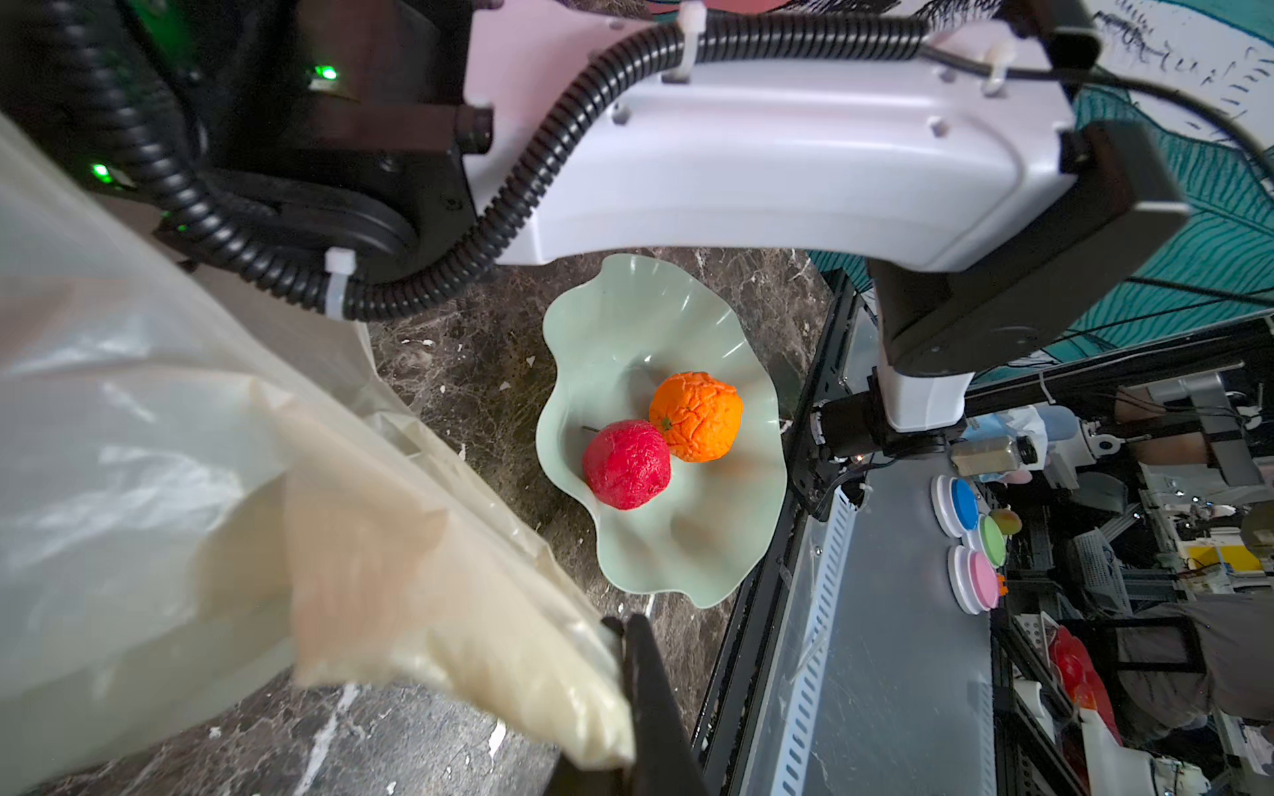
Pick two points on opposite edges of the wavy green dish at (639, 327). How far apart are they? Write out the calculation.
True span ≈ 21.2 cm
Edges: (578, 286), (745, 575)
Span in pixels = √((745 - 578)² + (575 - 286)²) = 334 px
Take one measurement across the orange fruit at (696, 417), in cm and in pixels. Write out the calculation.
True span ≈ 6.6 cm
Edges: (654, 396), (736, 437)
Span in pixels = √((736 - 654)² + (437 - 396)²) = 92 px
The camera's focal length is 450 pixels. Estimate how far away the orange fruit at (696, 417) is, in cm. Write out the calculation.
Distance = focal length · true span / span in pixels = 450 · 6.6 / 92 = 32.3 cm
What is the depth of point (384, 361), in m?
0.26
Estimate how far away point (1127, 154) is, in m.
0.11
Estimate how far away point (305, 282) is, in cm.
10.8
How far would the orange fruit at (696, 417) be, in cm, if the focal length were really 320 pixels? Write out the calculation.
Distance = focal length · true span / span in pixels = 320 · 6.6 / 92 = 23.0 cm
